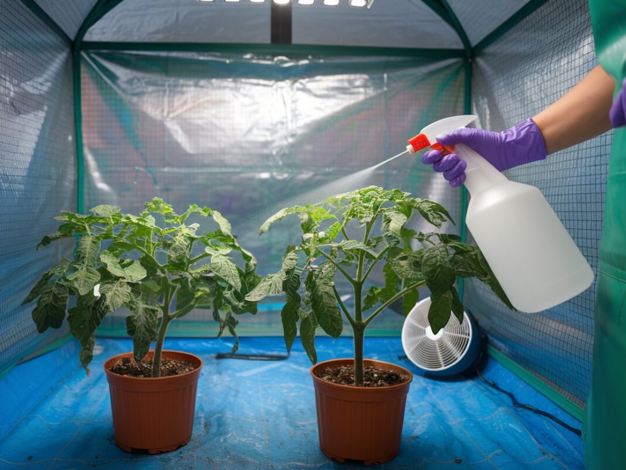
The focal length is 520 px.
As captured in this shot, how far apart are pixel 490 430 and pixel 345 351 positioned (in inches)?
39.6

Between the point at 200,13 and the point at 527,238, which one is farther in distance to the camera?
the point at 200,13

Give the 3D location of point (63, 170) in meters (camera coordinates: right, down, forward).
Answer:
(-1.27, -0.33, 2.59)

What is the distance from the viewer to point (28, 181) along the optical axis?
2.16 meters

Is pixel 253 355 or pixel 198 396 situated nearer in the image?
pixel 198 396

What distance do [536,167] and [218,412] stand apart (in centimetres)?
165

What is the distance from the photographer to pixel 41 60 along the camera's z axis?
2.31 meters

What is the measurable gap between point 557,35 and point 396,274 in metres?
1.19

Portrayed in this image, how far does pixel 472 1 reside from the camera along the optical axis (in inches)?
98.2

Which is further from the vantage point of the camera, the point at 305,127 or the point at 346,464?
the point at 305,127

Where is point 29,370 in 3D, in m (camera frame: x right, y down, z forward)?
(-1.19, 0.57, 2.14)

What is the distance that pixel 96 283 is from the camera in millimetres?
1459

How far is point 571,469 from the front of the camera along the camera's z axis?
1.60 m

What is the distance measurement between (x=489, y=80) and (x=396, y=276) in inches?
58.7

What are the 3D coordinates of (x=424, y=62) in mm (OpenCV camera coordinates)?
(623, -964, 2906)

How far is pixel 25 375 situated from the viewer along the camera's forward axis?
6.87 ft

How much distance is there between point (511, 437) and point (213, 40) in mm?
2379

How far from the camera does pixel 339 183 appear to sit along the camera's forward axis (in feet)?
9.40

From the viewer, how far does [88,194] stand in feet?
9.24

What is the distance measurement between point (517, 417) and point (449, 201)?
1289mm

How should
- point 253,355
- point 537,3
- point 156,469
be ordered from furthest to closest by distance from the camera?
point 253,355 > point 537,3 > point 156,469

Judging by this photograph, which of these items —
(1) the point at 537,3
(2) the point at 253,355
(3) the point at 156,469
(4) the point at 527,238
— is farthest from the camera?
(2) the point at 253,355

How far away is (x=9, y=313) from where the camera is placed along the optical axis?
6.59 ft
